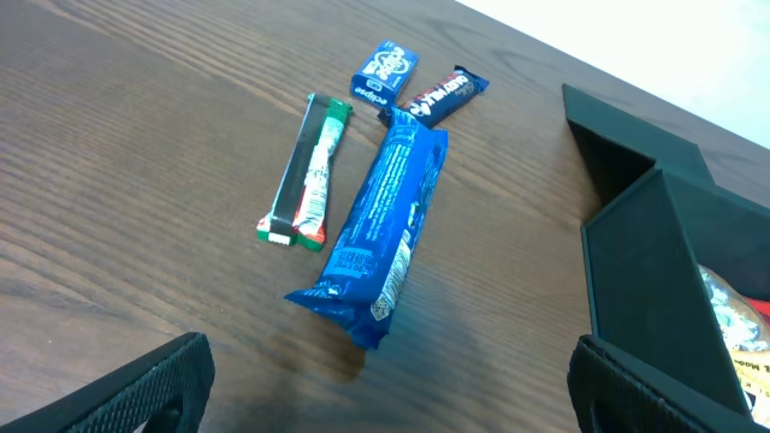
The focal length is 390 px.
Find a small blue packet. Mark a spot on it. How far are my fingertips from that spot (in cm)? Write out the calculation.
Where the fingertips would meet: at (384, 355), depth ≈ 9.5 cm
Small blue packet: at (378, 82), depth ≈ 32.7 cm
Forward = object depth − fingertip depth = 32.7 − 9.5 = 23.2 cm
Right of the fingertips ≈ -0.7 cm
Down from the fingertips ≈ -14.7 cm
Straight-line distance = √(forward² + right² + down²) = √(23.2² + (-0.7)² + (-14.7)²) = 27.5 cm
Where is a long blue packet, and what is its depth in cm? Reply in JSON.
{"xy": [351, 296], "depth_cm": 18.7}
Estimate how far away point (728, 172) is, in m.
0.494
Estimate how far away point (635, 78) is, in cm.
57.0
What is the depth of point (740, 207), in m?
0.288
